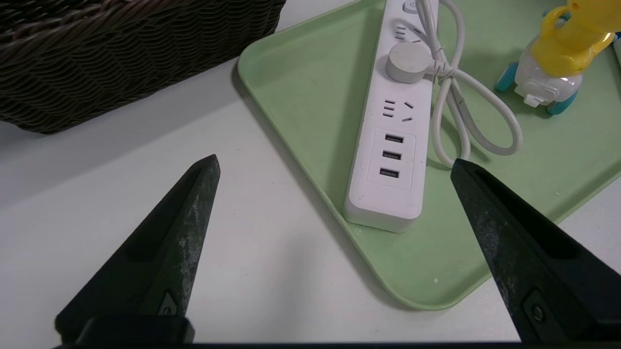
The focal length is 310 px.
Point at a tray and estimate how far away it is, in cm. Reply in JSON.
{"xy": [304, 67], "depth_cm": 29.0}
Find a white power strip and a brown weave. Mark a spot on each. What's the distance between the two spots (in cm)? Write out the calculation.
White power strip: pixel (389, 166), depth ≈ 20.9 cm
Brown weave: pixel (93, 52), depth ≈ 19.9 cm
Offset across the image ≈ 20.6 cm
Depth offset = 20.9 - 19.9 = 1.0 cm
Straight-line distance = √(offset across the image² + depth offset²) = √(20.6² + 1.0²) = 20.6 cm
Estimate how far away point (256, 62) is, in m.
0.290
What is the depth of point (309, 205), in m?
0.233
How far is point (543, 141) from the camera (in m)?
0.257
